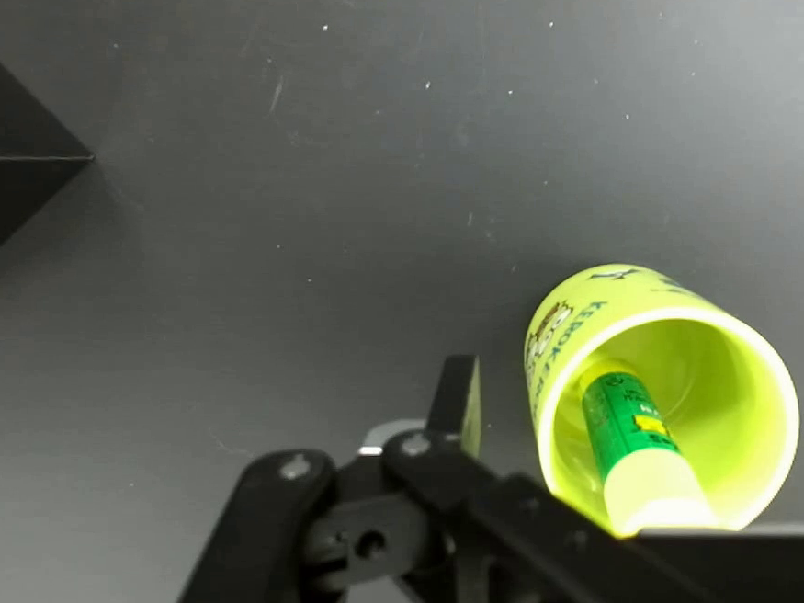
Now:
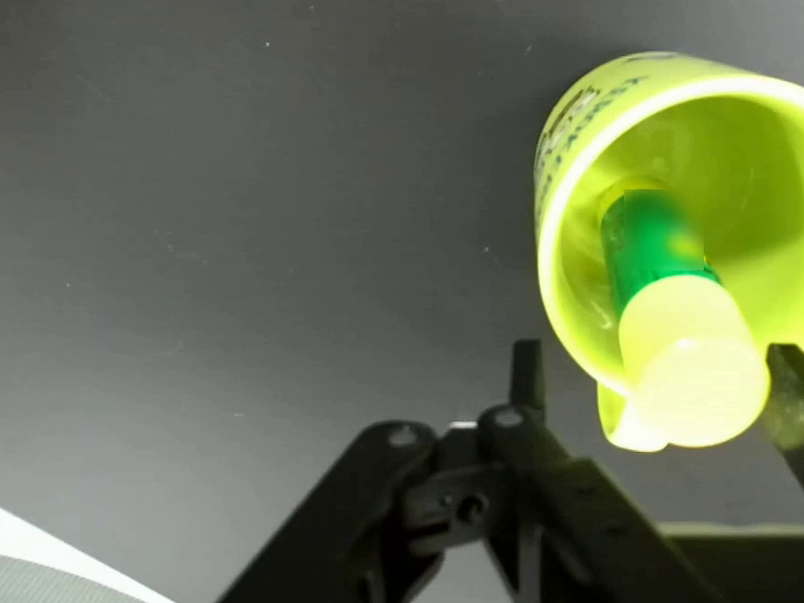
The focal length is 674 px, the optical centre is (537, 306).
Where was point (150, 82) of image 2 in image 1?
[213, 315]
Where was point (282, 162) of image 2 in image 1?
[318, 368]
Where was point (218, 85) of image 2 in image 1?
[268, 313]
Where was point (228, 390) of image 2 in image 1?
hidden
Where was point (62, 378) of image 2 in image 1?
[115, 570]
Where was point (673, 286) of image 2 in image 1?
[644, 457]
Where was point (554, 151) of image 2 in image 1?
[543, 356]
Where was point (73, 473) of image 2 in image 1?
out of view
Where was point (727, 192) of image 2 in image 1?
[679, 366]
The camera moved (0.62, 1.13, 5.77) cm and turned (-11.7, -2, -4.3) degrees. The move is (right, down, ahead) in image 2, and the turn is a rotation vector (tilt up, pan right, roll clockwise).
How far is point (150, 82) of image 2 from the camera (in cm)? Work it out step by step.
Same point in image 1: (213, 315)
Lens distortion: small
Without the rotation = (213, 315) rotated by (11.7, 2, 4.3) degrees = (240, 153)
Shift in x = 240 - 150 = 90 px
Pixels from centre = 240 - 537 = -297 px
Depth = (focal length · move right - pixels from centre · move ahead) / shift = (674 · 0.62 - (-297) · 5.77) / 90 = (417.88 - (-1713.69)) / 90 = 2131.57 / 90 = 23.7 cm
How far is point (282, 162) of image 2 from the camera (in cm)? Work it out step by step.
Same point in image 1: (318, 368)
Lens distortion: small
Without the rotation = (318, 368) rotated by (11.7, 2, 4.3) degrees = (344, 214)
Shift in x = 344 - 282 = 62 px
Pixels from centre = 344 - 537 = -193 px
Depth = (focal length · move right - pixels from centre · move ahead) / shift = (674 · 0.62 - (-193) · 5.77) / 62 = (417.88 - (-1113.61)) / 62 = 1531.49 / 62 = 24.7 cm
